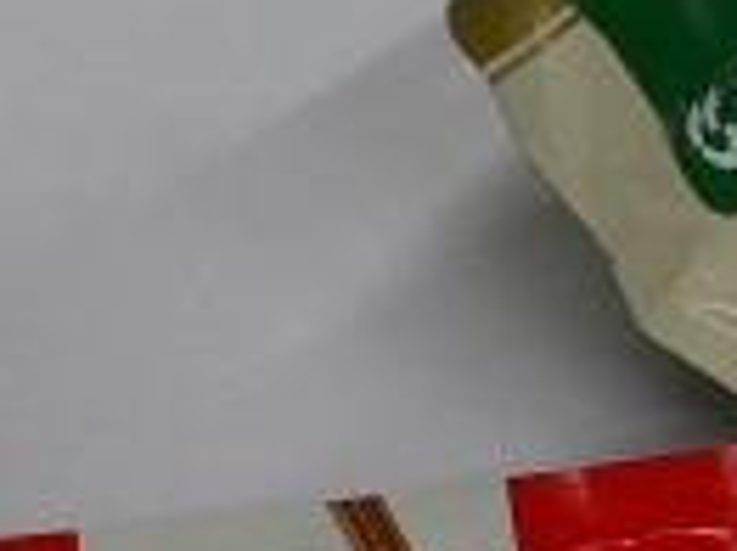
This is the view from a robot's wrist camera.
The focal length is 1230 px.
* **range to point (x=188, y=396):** 19 cm
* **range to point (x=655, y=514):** 16 cm
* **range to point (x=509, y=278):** 21 cm
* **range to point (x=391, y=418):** 19 cm
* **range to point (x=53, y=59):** 23 cm
